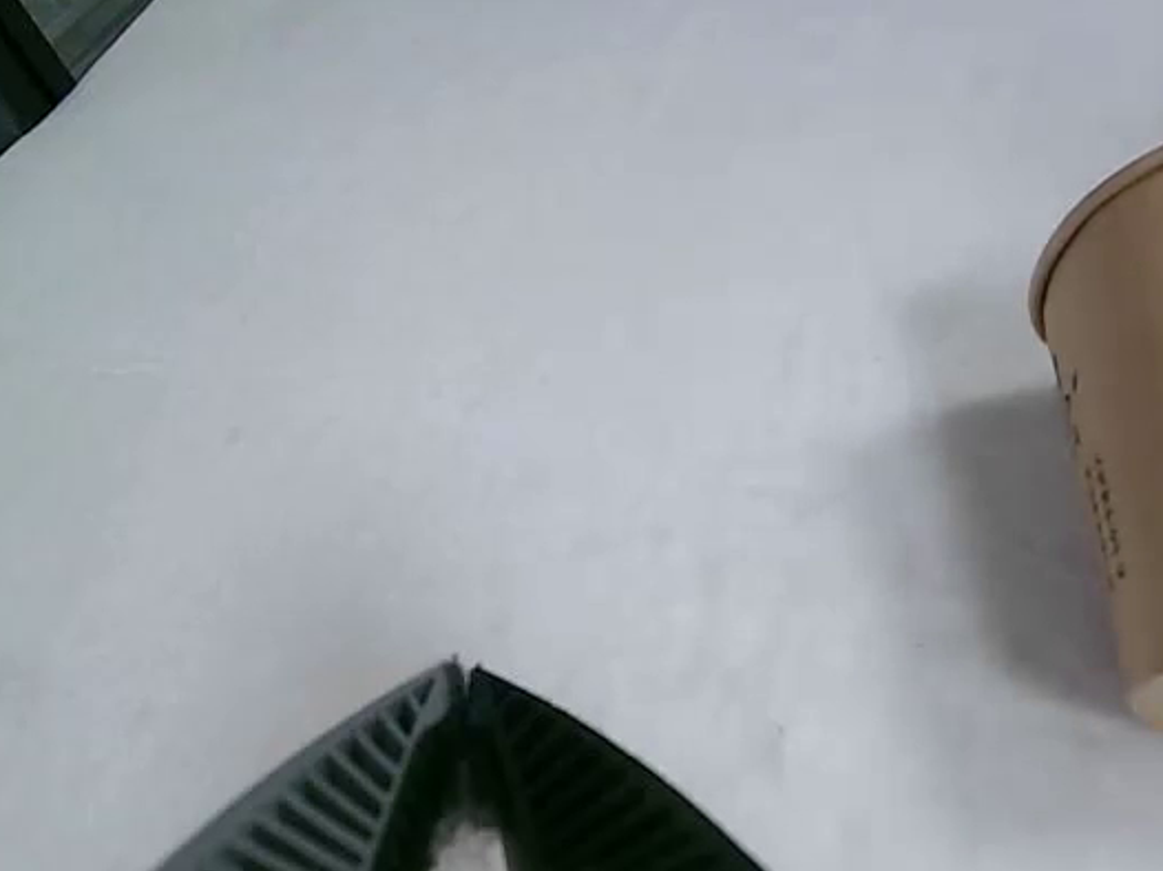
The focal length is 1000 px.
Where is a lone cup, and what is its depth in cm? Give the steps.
Location: (1148, 425)
Opposite edges: (1126, 166), (1126, 686)
Span in pixels = 686 - 166 = 520 px
Real span ≈ 8.0 cm
Distance from the camera = focal length × real span / span in pixels = 1000 × 8.0 / 520 = 15.4 cm
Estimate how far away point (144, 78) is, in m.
0.333
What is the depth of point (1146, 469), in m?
0.146
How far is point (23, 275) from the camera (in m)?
0.295
